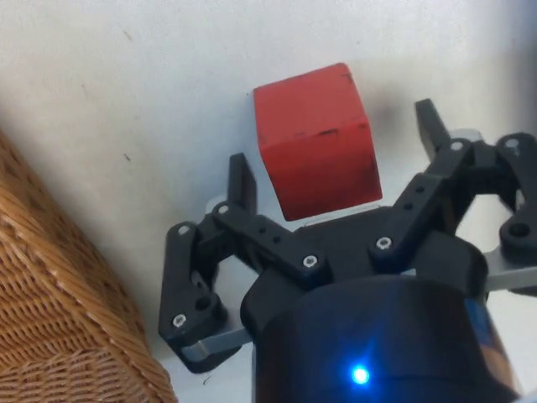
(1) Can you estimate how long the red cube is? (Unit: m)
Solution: 0.067 m.
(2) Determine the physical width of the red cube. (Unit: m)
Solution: 0.047 m.
